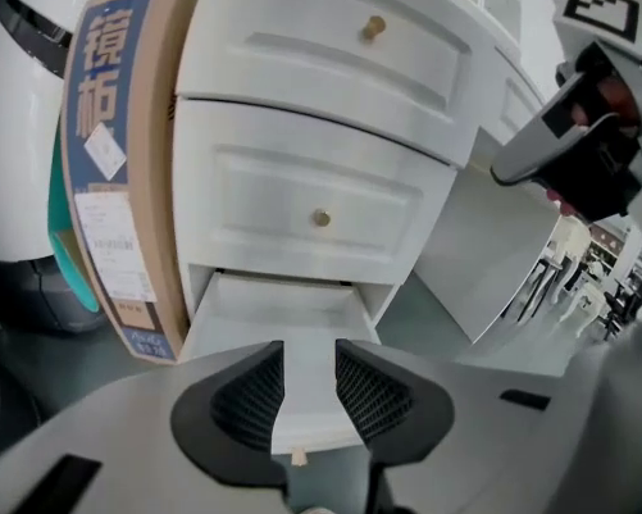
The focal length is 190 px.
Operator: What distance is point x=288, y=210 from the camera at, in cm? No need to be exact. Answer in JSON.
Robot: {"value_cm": 24}
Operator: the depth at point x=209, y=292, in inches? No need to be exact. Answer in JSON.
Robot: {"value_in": 13}
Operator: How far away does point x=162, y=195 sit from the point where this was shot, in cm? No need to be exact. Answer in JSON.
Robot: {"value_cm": 19}
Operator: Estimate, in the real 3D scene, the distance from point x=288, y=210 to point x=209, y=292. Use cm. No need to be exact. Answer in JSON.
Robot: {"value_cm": 22}
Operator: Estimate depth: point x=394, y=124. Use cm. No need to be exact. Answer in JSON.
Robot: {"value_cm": 19}
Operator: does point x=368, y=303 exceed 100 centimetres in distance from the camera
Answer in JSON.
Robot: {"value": false}
